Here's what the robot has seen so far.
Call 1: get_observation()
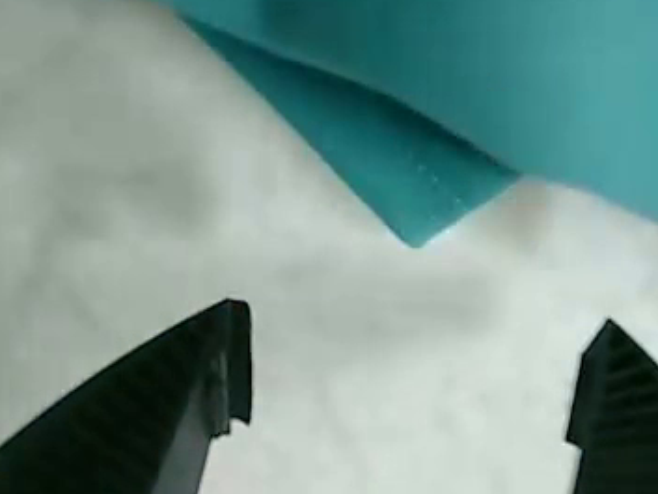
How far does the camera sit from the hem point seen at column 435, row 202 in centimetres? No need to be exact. 13 centimetres
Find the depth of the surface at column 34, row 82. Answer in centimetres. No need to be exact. 12 centimetres
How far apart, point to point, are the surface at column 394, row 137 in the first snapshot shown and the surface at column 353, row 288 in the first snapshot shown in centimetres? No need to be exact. 3 centimetres
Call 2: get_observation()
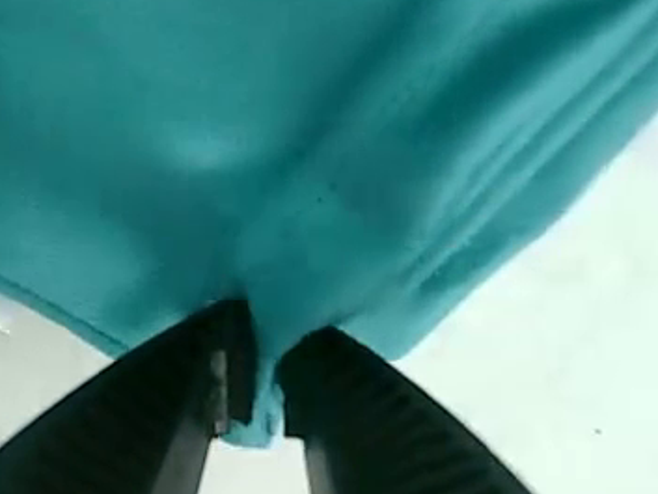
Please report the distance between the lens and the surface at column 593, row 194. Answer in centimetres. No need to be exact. 14 centimetres
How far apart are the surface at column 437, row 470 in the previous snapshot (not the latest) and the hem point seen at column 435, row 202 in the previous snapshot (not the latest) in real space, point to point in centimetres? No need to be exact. 6 centimetres
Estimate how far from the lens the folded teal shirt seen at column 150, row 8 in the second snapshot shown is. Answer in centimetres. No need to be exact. 13 centimetres
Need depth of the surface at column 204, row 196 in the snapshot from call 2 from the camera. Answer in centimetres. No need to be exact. 15 centimetres
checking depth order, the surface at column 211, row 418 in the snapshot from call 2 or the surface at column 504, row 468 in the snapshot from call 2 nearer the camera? the surface at column 504, row 468 in the snapshot from call 2
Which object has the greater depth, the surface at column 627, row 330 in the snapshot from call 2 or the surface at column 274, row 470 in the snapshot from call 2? the surface at column 274, row 470 in the snapshot from call 2
